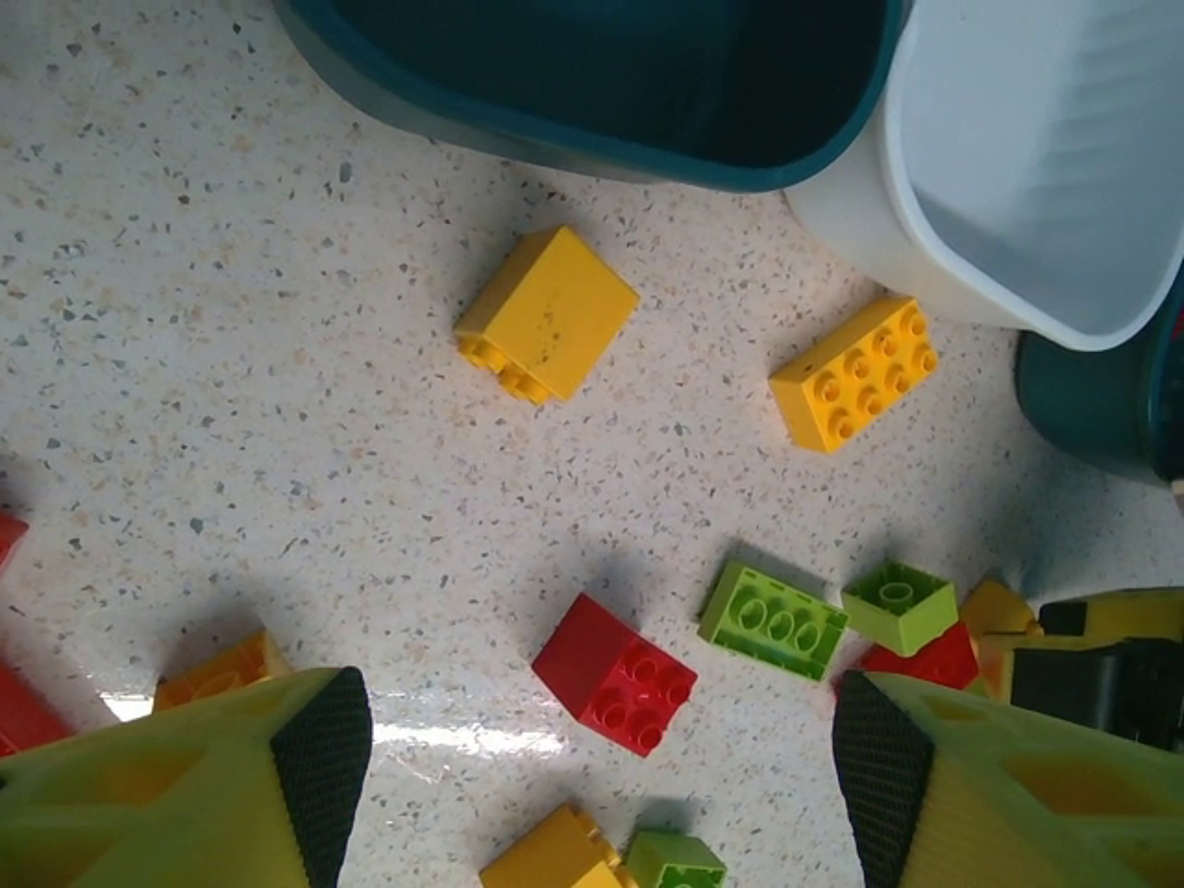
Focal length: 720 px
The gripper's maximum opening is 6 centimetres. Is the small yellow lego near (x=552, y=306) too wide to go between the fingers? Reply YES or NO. NO.
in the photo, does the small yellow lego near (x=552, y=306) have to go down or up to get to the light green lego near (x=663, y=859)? Down.
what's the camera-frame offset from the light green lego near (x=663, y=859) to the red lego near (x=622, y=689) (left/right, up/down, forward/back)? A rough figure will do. Left by 2 centimetres, then up by 8 centimetres, then back by 4 centimetres.
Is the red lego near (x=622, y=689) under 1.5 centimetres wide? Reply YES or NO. NO.
